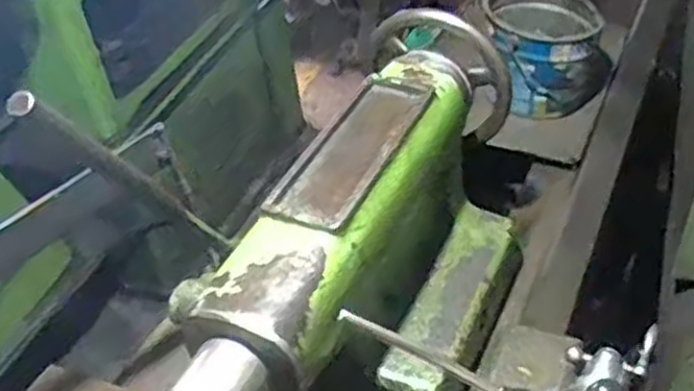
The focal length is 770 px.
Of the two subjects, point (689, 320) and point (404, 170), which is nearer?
point (404, 170)

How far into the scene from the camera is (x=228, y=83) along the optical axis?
89.52 inches

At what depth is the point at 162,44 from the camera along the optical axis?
6.687 ft

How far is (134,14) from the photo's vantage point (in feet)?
6.333

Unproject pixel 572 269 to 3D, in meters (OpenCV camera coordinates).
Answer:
(0.312, 0.102, 1.043)

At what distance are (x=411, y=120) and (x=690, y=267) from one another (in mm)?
783

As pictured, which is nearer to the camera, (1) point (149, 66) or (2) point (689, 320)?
(2) point (689, 320)

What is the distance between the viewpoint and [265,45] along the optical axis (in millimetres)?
2385

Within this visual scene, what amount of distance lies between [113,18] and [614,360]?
153.3 cm

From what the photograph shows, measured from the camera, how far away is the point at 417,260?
884mm

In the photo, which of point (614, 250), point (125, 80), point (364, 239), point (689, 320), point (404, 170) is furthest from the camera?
point (125, 80)

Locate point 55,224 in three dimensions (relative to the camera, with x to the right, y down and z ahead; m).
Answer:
(-0.688, 0.072, 1.932)

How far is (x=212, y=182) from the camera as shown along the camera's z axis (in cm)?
229.5

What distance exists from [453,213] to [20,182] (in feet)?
3.803

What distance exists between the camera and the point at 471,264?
0.916m

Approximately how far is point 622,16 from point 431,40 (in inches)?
49.61

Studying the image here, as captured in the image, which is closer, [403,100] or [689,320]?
[403,100]

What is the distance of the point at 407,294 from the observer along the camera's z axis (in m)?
0.874

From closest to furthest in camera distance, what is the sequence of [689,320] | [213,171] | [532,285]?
[532,285] < [689,320] < [213,171]

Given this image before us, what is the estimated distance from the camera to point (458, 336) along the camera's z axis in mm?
849

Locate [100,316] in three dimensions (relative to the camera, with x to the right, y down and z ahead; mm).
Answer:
(-627, 312, 2053)

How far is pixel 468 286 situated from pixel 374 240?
212mm

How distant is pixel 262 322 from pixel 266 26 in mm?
1864
